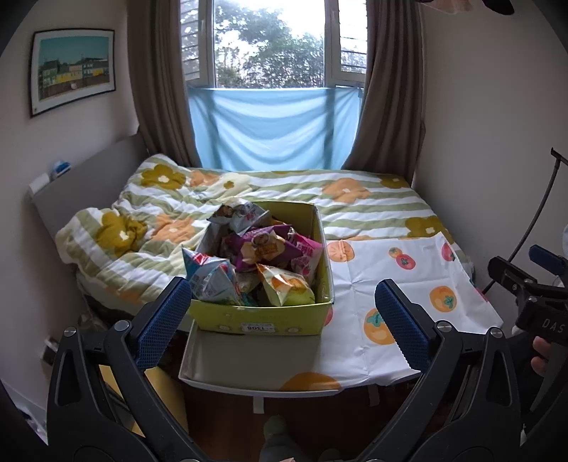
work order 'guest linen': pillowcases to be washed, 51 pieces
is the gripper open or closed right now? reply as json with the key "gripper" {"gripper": "open"}
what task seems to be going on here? handling snack packets in a box
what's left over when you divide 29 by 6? 5
How much distance separates the camera from the point at [225, 254]? Give it in millimeters. No need to be exact. Don't use digits. Four hundred sixty-two millimetres.
please estimate depth for the purple bag at [261, 247]
Give it in millimeters. No need to be exact. Don't use digits. Four hundred seven millimetres.
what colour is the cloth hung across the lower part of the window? light blue
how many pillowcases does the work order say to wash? the work order says to wash 51 pillowcases.
